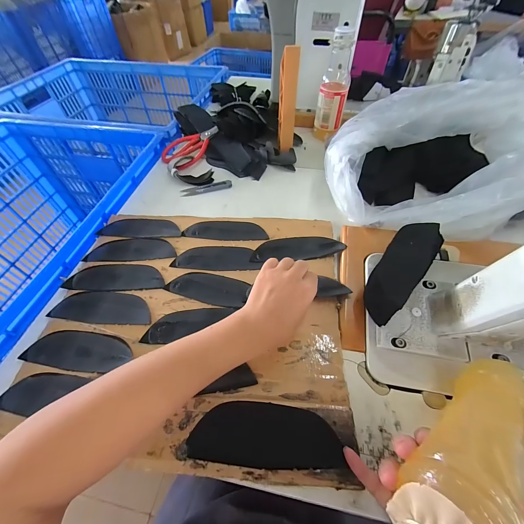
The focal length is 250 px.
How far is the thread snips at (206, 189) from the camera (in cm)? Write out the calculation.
Edges: (181, 193), (232, 183)
Actual size: about 10.5 cm
Apparent size = sqrt((232 - 181)^2 + (193 - 183)^2) = 52 px
Depth = focal length * actual size / apparent size = 250 * 10.5 / 52 = 50.5 cm
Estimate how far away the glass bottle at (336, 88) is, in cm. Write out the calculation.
Edges: (347, 23), (321, 140)
Actual size: about 26.8 cm
Apparent size = sqrt((347 - 321)^2 + (140 - 23)^2) = 120 px
Depth = focal length * actual size / apparent size = 250 * 26.8 / 120 = 55.8 cm
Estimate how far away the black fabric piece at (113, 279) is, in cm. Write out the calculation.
Edges: (63, 283), (165, 282)
Actual size: about 15.4 cm
Apparent size = sqrt((165 - 63)^2 + (283 - 282)^2) = 102 px
Depth = focal length * actual size / apparent size = 250 * 15.4 / 102 = 37.7 cm
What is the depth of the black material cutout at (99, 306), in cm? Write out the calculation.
Edges: (47, 314), (150, 313)
Actual size: about 14.3 cm
Apparent size = sqrt((150 - 47)^2 + (314 - 313)^2) = 103 px
Depth = focal length * actual size / apparent size = 250 * 14.3 / 103 = 34.7 cm
